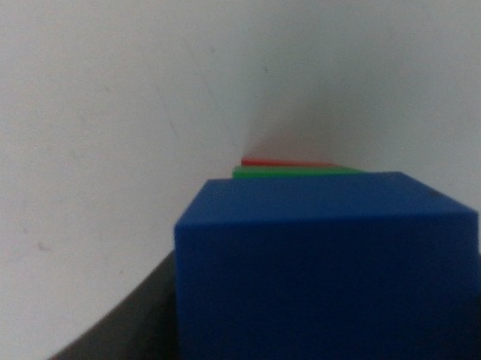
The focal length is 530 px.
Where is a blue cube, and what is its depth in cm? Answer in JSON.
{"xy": [329, 260], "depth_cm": 9.5}
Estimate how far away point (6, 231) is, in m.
0.274
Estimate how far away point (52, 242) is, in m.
0.277
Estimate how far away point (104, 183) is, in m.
0.279
